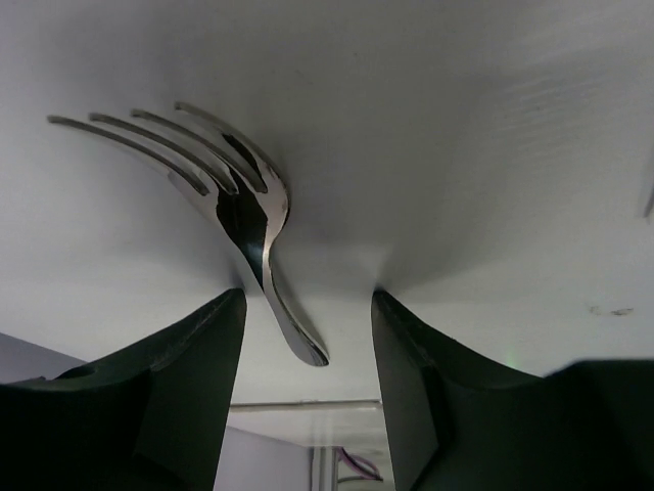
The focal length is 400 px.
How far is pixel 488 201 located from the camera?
99mm

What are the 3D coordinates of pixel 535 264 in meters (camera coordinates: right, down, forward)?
(0.066, 0.004, 0.123)

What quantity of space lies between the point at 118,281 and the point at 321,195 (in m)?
0.095

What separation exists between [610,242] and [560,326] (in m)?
0.065

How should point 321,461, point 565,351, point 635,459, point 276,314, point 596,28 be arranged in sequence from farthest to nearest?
1. point 321,461
2. point 565,351
3. point 276,314
4. point 596,28
5. point 635,459

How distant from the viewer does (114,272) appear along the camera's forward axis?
14.4 centimetres

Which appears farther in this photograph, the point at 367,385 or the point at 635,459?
the point at 367,385

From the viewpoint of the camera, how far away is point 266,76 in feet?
0.240

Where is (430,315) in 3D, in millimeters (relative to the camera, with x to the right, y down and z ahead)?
(43, 26, 161)

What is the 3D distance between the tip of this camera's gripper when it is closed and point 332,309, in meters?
0.015

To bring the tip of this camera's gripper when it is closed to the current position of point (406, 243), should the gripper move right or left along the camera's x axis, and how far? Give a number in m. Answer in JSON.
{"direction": "right", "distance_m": 0.030}

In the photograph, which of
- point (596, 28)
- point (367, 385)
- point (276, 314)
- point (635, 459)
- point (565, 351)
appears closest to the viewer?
point (635, 459)

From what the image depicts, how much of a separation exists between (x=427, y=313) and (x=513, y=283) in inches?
1.43

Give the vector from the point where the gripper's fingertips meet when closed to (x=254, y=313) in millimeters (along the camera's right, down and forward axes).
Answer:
(-23, 9, 19)

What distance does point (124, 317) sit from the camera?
182 mm

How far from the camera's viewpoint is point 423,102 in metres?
0.076

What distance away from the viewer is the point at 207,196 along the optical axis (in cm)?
10.2

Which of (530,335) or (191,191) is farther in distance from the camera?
(530,335)

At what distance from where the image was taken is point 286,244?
0.398ft

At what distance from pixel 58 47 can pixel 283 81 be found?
0.040m

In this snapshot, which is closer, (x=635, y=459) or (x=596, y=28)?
(x=635, y=459)

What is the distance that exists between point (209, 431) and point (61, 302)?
0.107 metres

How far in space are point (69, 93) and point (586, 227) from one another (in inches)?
4.97

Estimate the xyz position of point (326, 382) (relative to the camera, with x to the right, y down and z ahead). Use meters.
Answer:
(0.002, 0.085, 0.260)

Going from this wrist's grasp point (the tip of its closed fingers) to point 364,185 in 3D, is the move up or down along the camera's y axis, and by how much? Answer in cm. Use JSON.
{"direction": "up", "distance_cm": 3.3}

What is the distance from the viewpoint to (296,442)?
1.743 ft

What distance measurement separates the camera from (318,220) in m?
0.110
